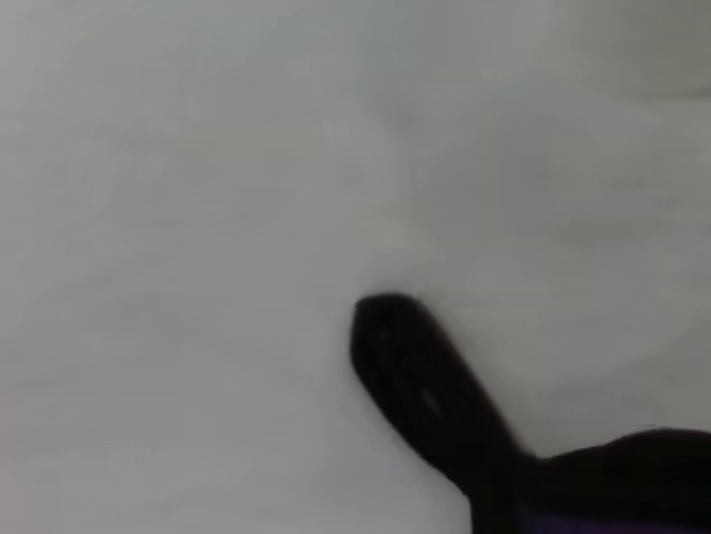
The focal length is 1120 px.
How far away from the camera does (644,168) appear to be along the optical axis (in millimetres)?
207

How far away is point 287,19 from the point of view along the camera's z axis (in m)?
0.214

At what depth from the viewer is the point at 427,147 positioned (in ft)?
0.686

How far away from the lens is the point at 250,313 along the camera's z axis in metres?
0.203

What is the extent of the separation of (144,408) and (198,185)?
0.135 feet

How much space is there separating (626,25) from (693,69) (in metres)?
0.015

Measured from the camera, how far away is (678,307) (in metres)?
0.200

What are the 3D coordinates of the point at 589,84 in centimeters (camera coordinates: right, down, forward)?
(4.4, -3.4, 20.9)

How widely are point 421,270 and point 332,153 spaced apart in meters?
0.027

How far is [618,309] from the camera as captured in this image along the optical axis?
0.201 metres

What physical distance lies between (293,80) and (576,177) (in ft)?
0.182

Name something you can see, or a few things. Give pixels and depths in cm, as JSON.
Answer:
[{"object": "white table", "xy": [103, 296], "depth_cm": 20.5}]

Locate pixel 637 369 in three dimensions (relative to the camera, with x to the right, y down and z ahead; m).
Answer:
(0.050, 0.018, 0.198)

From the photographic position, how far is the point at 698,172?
0.676 ft

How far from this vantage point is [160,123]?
0.691 ft
